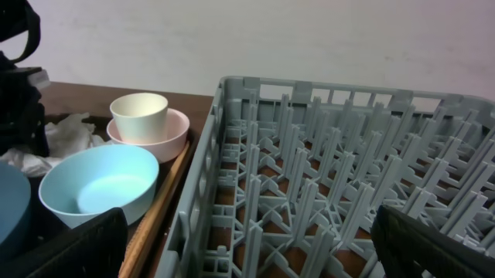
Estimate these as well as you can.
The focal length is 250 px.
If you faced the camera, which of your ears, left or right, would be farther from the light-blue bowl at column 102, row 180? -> Left
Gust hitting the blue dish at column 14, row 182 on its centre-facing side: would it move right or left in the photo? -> Left
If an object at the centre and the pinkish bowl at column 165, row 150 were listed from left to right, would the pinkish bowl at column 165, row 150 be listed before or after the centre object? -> Before
